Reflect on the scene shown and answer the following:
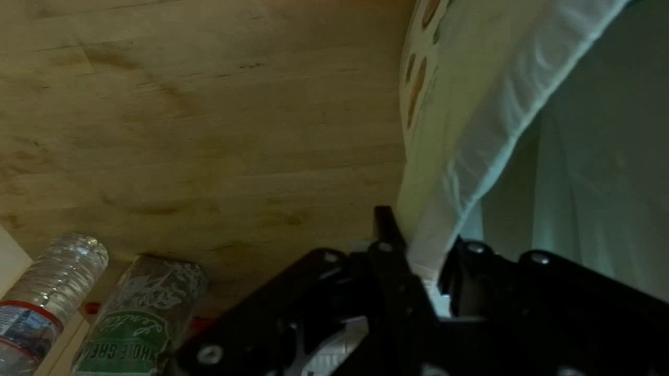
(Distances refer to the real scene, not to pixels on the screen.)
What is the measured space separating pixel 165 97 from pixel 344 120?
0.16 metres

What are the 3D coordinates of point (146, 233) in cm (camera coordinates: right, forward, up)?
(-22.1, 44.4, -5.0)

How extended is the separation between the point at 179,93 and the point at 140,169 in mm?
104

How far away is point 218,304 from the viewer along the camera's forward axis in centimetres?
52.7

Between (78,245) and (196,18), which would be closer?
(196,18)

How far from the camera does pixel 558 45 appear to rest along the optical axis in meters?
0.09

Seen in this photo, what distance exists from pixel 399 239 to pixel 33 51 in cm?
35.1

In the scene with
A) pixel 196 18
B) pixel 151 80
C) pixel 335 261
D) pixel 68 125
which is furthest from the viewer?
pixel 68 125

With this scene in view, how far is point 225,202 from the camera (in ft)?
1.34

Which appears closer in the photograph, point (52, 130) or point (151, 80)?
point (151, 80)

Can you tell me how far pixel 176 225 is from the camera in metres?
0.43

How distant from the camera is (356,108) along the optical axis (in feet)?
1.10

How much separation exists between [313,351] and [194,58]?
0.904 ft

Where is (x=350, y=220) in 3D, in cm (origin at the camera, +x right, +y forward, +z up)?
(1.5, 42.0, -3.3)

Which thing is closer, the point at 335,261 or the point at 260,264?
the point at 335,261

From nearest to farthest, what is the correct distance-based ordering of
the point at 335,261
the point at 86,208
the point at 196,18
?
the point at 335,261 → the point at 196,18 → the point at 86,208

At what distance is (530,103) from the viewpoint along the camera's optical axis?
0.10 metres

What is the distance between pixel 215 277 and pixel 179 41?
0.30 metres

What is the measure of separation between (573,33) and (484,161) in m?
0.04

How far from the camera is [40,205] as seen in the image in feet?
1.39

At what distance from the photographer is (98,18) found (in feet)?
0.97

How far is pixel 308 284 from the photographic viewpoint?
0.11 metres

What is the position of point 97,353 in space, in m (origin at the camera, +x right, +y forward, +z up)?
(-0.224, 0.359, -0.154)
